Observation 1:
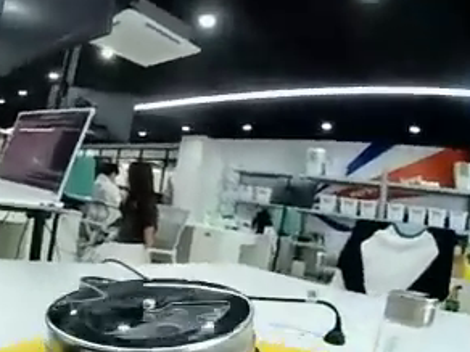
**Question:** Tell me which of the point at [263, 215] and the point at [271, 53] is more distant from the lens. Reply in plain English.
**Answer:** The point at [263, 215] is deeper.

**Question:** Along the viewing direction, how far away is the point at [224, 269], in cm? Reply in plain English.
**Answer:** About 105.8 centimetres from the camera.

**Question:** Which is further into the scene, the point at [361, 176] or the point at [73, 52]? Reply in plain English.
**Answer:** Farther: the point at [361, 176]

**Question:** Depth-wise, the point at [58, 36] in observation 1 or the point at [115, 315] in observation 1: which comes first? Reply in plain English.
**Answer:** The point at [115, 315] in observation 1, it seems.

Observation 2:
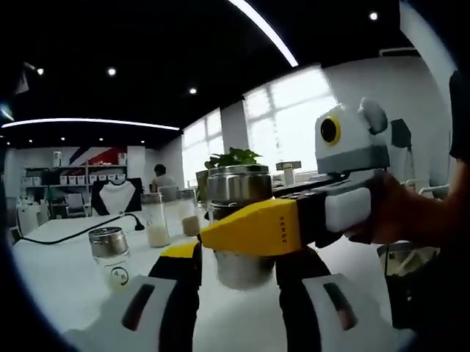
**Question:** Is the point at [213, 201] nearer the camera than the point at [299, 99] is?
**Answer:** Yes

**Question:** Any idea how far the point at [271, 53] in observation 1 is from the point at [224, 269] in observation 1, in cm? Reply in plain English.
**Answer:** Roughly 342.2 centimetres.

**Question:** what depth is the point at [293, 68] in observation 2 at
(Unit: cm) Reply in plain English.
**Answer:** 219.4 centimetres from the camera.

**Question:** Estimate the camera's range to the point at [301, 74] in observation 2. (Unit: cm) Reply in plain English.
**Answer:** About 215.2 centimetres from the camera.

